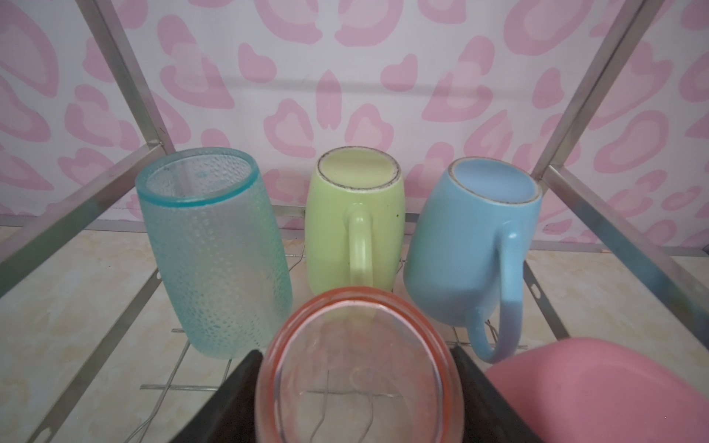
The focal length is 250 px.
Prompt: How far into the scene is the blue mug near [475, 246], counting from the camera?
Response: It's roughly 15.3cm from the lens.

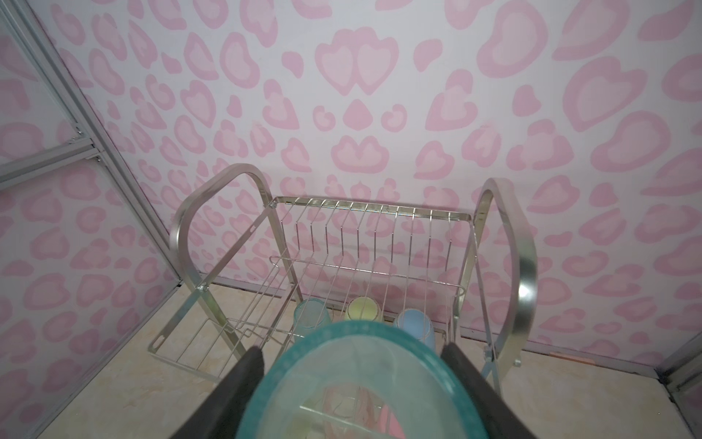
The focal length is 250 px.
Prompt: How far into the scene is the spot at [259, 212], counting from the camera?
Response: It's roughly 56.9cm from the lens.

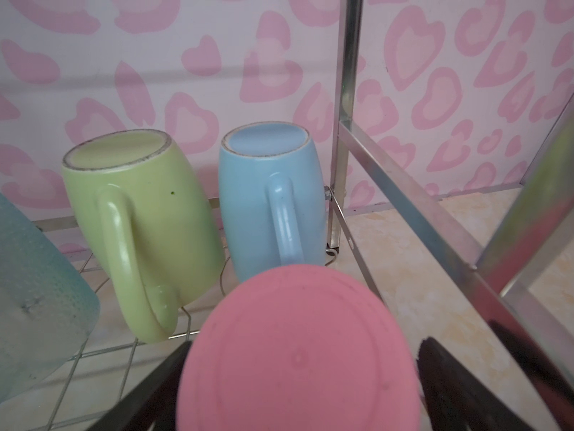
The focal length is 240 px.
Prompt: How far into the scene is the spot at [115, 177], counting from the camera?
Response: It's roughly 13.6cm from the lens.

